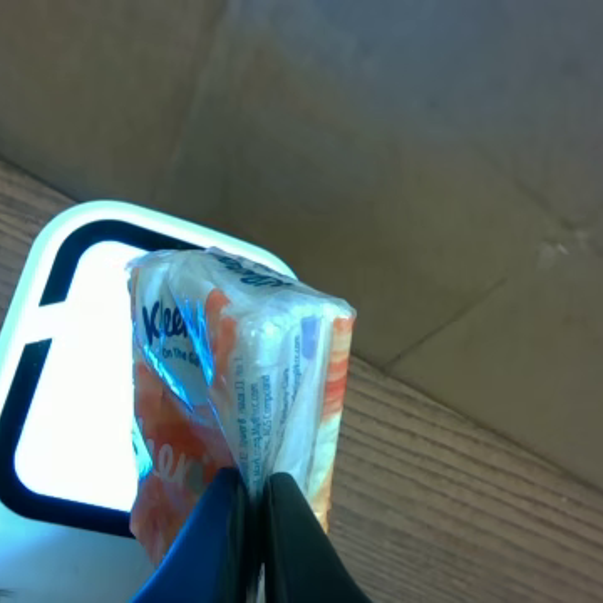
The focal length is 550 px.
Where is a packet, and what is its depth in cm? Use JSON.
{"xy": [242, 335], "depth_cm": 9.0}
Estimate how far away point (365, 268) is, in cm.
24.5
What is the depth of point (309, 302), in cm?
10.0
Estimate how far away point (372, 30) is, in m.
0.167
